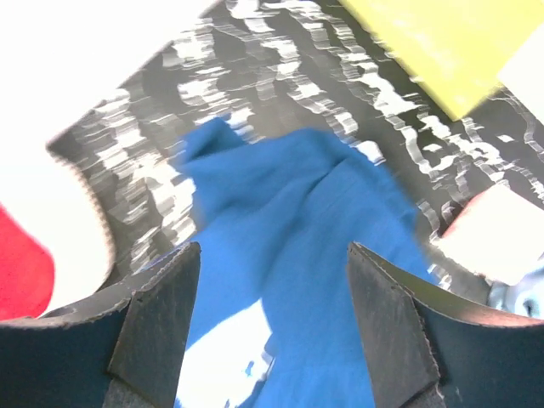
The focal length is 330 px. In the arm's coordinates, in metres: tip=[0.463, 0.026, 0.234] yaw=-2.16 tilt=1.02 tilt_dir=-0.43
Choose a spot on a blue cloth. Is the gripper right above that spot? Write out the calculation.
Blue cloth: pixel (282, 203)
Going straight down, the gripper lands at: (324, 251)
Offset right in the image ≈ -0.042 m
Offset up in the image ≈ 0.052 m
Image right, in the arm's axes = (cos(yaw), sin(yaw)) = (cos(-2.16), sin(-2.16)) = (-0.556, -0.831)
Image up, in the arm's axes = (-sin(yaw), cos(yaw)) = (0.831, -0.556)
Move = offset right · image right + offset up · image up = -0.042 · (-0.556, -0.831) + 0.052 · (0.831, -0.556) = (0.067, 0.006) m
Goal = tip + move = (0.463, 0.026) + (0.067, 0.006) = (0.530, 0.032) m
Length of the move = √(0.067² + 0.006²) = 0.067 m
Lined up (within 0.02 m)? 0.067 ≥ 0.02, so no
